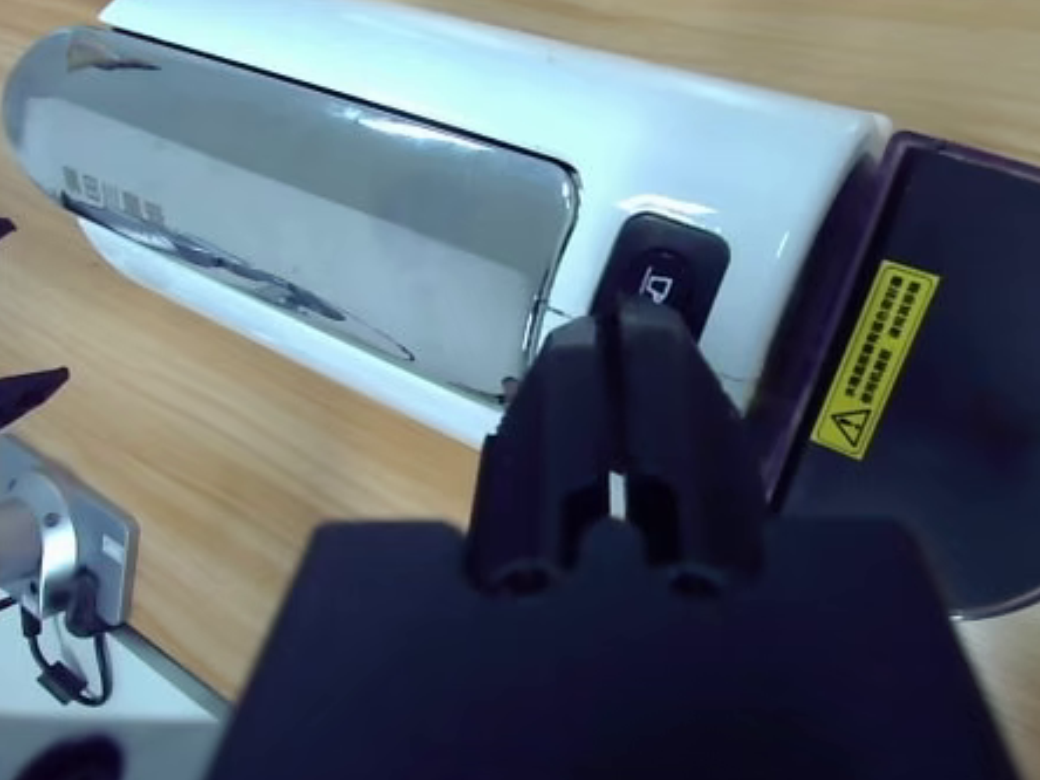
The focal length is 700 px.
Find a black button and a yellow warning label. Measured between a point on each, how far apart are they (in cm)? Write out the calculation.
Black button: pixel (664, 261), depth ≈ 11.7 cm
Yellow warning label: pixel (902, 291), depth ≈ 15.1 cm
Offset in the image plane ≈ 5.4 cm
Depth offset = 15.1 − 11.7 = 3.4 cm
Total distance = √(offset in the image plane² + depth offset²) = √(5.4² + 3.4²) = 6.4 cm
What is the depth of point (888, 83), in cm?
29.8
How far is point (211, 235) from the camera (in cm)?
15.8
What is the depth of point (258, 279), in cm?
15.7
